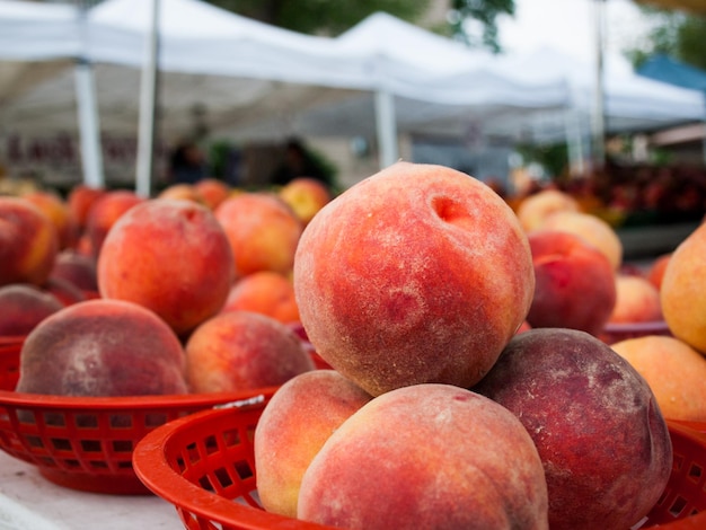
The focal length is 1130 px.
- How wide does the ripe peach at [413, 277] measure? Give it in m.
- 0.078 m
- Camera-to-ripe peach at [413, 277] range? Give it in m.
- 0.370 m
